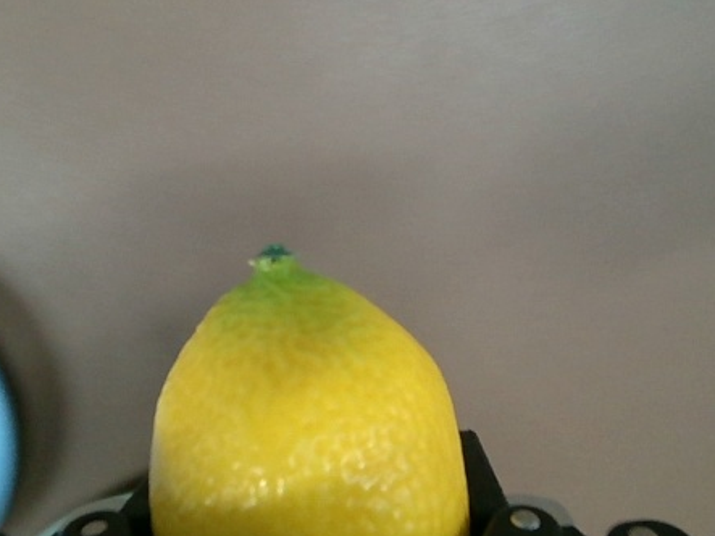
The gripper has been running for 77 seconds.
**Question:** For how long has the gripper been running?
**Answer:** 77 seconds

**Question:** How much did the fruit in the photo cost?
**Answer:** Can't tell from the photo

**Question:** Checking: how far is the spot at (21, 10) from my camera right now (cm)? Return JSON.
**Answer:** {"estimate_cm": 29.0}

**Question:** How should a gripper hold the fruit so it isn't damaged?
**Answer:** Gently but firmly, around its sides

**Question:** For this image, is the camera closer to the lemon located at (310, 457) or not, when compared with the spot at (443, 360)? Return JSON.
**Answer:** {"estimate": true}

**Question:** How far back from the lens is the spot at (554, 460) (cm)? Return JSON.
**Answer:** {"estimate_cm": 35.5}

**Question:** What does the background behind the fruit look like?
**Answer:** A plain, blurry greyish-brown surface

